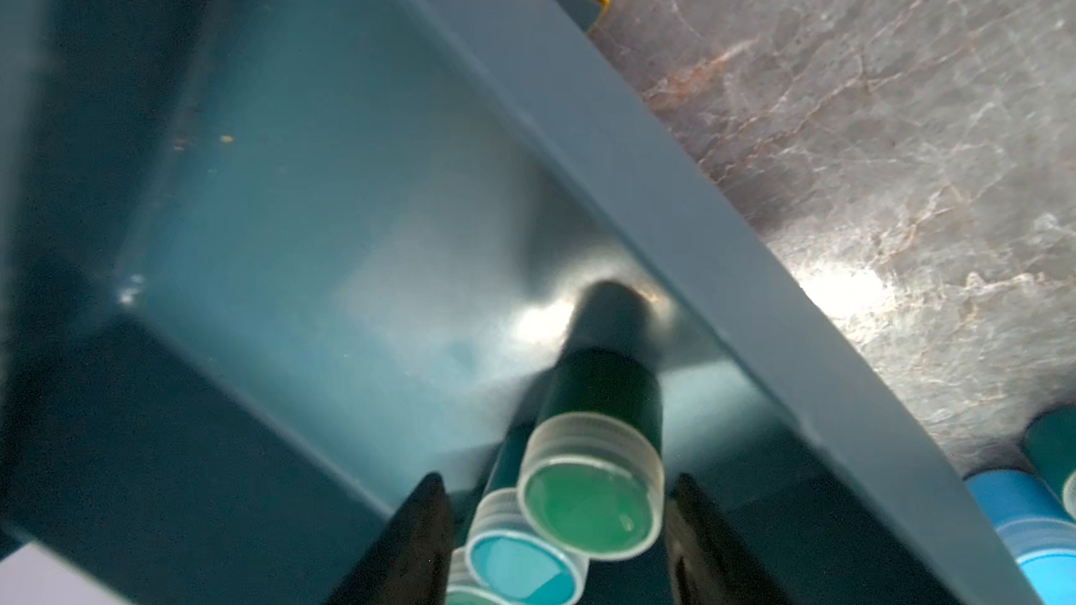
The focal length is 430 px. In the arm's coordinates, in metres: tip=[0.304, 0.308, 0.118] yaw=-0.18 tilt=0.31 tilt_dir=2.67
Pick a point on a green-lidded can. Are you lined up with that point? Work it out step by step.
Green-lidded can: pixel (592, 507)
Spot straight below the gripper: (560, 487)
Error right in the image ≈ 0.008 m
Error up in the image ≈ -0.004 m
Image right, in the arm's axes = (cos(yaw), sin(yaw)) = (cos(-0.18), sin(-0.18)) = (0.984, -0.179)
Image up, in the arm's axes = (-sin(yaw), cos(yaw)) = (0.179, 0.984)
Move = error right × image right + error up × image up = 0.008 × (0.984, -0.179) + (-0.004) × (0.179, 0.984) = (0.007, -0.005) m
Goal = tip + move = (0.304, 0.308) + (0.007, -0.005) = (0.311, 0.303) m
Distance to move = √(0.007² + (-0.005)²) = 0.009 m
Lined up (within 0.02 m)? 0.009 < 0.02, so yes
